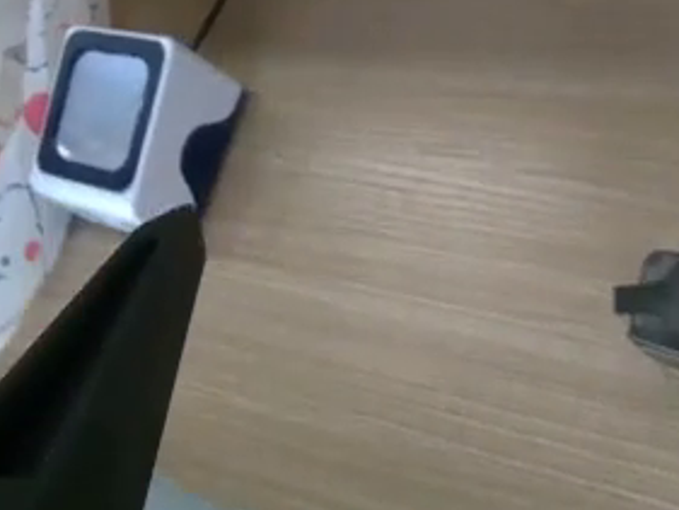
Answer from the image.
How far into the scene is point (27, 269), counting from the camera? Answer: The camera is separated from point (27, 269) by 54 cm.
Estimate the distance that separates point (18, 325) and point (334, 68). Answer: Measured point to point, point (18, 325) and point (334, 68) are 27 cm apart.
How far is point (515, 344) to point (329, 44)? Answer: The real-world distance between point (515, 344) and point (329, 44) is approximately 23 cm.
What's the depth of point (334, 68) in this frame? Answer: Looking through the camera, point (334, 68) is about 49 cm away.
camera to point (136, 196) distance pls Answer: Seen from the camera, point (136, 196) lies at a depth of 47 cm.
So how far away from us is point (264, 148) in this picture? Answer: Point (264, 148) sits 50 cm from the camera.
